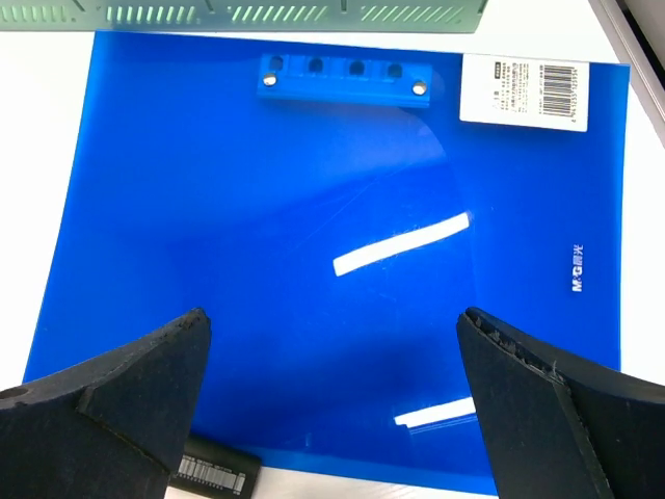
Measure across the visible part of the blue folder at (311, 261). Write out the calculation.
Real size ≈ 30.8 cm
Opposite edges: (57, 244), (619, 283)
Size in pixels = sqrt((619 - 57)^2 + (283 - 244)^2) = 563 px
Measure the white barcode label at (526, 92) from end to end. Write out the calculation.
Real size ≈ 7.0 cm
Opposite edges: (461, 87), (588, 97)
Size in pixels = sqrt((588 - 461)^2 + (97 - 87)^2) = 127 px
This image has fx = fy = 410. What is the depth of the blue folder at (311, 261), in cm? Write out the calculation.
Distance from the camera = focal length * real size / size in pixels = 410 * 30.8 / 563 = 22.4 cm
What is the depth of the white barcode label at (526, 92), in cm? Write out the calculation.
Distance from the camera = focal length * real size / size in pixels = 410 * 7.0 / 127 = 22.6 cm
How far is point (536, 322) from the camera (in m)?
0.209
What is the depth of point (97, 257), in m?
0.228
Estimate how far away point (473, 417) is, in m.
0.205
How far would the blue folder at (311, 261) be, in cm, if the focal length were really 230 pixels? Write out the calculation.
Distance from the camera = focal length * real size / size in pixels = 230 * 30.8 / 563 = 12.6 cm
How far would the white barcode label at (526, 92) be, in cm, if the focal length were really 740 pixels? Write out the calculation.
Distance from the camera = focal length * real size / size in pixels = 740 * 7.0 / 127 = 40.8 cm
